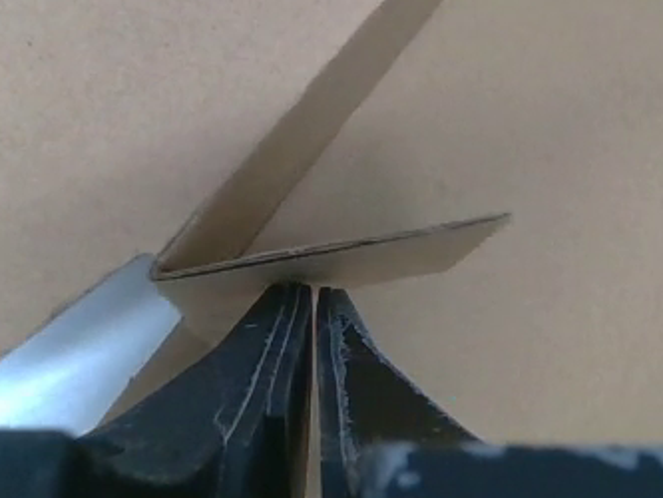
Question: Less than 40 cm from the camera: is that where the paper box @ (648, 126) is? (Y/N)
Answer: Y

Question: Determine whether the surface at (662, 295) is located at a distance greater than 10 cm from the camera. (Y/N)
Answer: Y

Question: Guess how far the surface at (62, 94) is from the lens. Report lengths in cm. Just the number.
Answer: 18.0

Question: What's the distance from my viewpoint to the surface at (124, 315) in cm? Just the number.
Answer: 18.3

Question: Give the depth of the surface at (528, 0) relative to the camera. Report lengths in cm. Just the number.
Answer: 20.0

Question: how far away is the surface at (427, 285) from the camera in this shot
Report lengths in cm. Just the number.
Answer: 19.8

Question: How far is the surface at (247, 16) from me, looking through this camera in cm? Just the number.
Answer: 18.8

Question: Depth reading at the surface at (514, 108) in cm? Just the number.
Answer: 20.1

